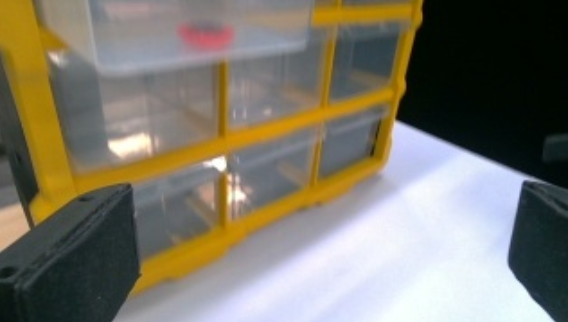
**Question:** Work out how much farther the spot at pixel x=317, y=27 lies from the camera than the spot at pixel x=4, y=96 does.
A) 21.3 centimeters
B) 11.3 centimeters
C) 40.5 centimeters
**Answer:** B

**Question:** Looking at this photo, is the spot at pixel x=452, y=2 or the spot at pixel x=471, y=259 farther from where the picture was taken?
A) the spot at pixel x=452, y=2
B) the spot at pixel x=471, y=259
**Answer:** A

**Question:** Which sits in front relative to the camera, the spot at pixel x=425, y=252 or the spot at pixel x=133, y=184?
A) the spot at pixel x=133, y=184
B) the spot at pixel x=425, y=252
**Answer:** A

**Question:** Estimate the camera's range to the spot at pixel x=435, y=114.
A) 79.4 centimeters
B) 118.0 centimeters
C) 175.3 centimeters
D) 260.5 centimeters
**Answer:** B

